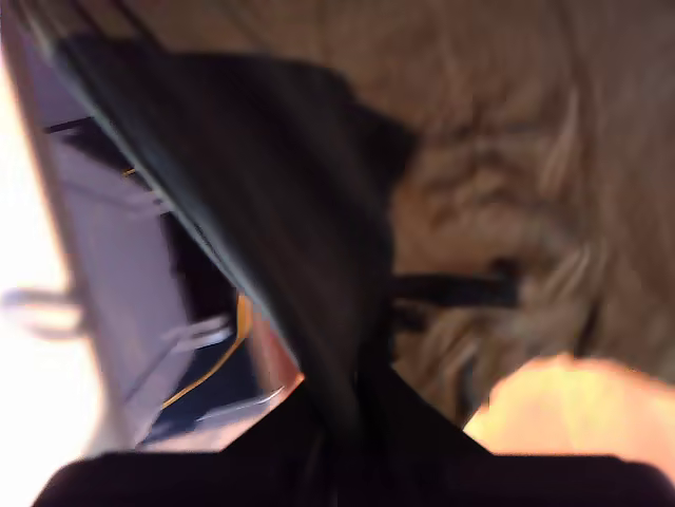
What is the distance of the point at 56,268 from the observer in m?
0.213

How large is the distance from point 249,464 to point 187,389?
0.866 meters

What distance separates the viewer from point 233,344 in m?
0.857

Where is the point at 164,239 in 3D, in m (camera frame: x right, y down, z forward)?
(-0.314, -0.025, 0.841)

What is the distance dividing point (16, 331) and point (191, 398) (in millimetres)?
685

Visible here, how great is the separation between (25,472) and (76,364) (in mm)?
58

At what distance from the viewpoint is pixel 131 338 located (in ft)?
1.985

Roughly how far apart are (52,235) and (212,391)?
2.293 feet

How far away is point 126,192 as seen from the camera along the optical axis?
0.718 metres

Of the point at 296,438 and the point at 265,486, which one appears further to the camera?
the point at 296,438

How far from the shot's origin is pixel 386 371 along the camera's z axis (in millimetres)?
110

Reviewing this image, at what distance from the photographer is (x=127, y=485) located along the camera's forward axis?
0.053 meters

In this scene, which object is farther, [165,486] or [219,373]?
[219,373]

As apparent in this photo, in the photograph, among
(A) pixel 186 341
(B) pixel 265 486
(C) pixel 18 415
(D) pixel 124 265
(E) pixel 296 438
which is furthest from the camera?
(A) pixel 186 341

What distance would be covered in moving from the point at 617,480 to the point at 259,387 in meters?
0.861

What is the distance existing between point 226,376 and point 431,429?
82.5cm

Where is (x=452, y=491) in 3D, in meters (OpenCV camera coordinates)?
(0.012, 0.026, 0.052)

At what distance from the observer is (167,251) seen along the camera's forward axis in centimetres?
84.4

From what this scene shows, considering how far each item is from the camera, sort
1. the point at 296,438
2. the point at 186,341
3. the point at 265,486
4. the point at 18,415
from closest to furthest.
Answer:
1. the point at 265,486
2. the point at 296,438
3. the point at 18,415
4. the point at 186,341

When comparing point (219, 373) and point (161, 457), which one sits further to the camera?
point (219, 373)

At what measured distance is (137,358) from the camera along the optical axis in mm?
609

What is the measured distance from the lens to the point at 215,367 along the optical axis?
2.804 feet

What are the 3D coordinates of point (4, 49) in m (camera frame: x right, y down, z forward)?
(-0.145, -0.088, 0.205)
